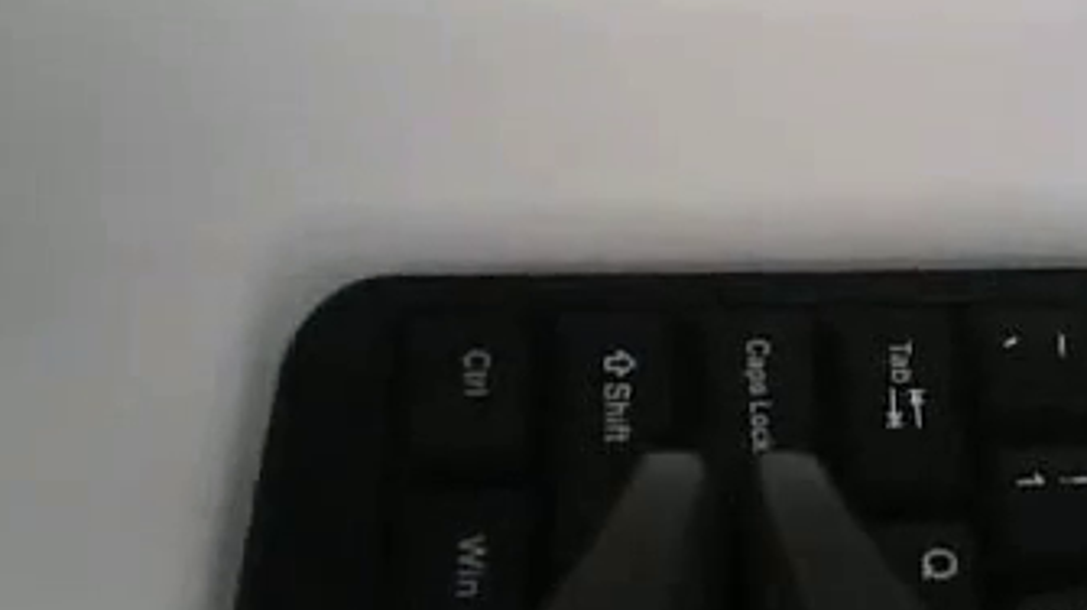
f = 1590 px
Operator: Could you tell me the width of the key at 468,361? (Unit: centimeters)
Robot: 1.5
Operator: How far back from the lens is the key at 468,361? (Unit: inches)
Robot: 8.2
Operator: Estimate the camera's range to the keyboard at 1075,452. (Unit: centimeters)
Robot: 20.9
